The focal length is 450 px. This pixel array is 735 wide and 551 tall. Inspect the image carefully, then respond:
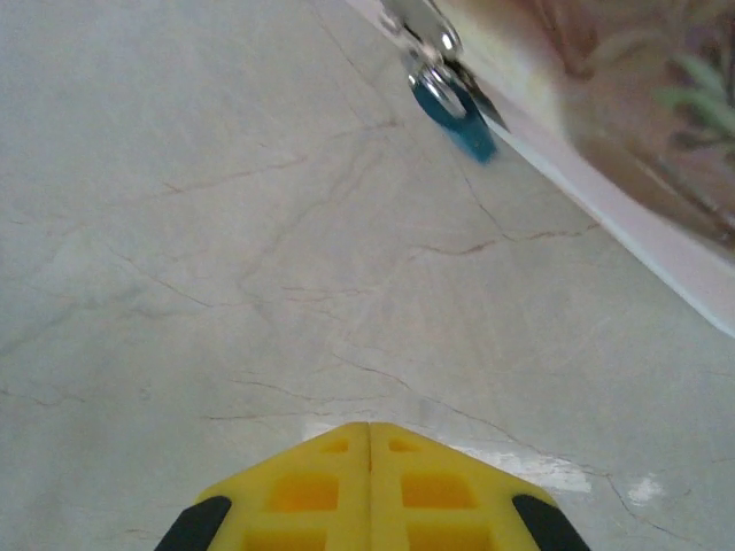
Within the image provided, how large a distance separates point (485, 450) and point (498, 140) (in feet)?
0.362

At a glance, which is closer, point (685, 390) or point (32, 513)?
point (685, 390)

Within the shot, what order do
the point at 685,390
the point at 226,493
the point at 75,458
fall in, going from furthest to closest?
the point at 75,458, the point at 685,390, the point at 226,493

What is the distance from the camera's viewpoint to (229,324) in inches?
7.48

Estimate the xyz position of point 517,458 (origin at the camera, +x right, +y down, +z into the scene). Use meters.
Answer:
(0.056, 0.065, 0.161)

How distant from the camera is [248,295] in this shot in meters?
0.186

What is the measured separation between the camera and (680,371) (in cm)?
14.4

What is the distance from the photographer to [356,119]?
0.546ft

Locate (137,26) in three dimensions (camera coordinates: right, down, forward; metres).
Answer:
(-0.095, -0.106, 0.189)

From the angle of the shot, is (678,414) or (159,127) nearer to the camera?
(678,414)

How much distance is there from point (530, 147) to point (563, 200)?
2.1 centimetres

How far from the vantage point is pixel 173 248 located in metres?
0.194

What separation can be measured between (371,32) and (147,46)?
98 millimetres

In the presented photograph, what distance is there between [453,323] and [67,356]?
0.186m

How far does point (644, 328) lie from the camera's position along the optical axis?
14.6 cm

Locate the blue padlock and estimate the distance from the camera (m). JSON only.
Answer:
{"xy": [454, 109], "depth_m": 0.143}

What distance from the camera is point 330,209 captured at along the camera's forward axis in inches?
6.79

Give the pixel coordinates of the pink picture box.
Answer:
(619, 153)

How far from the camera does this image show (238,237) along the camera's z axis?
18.5cm
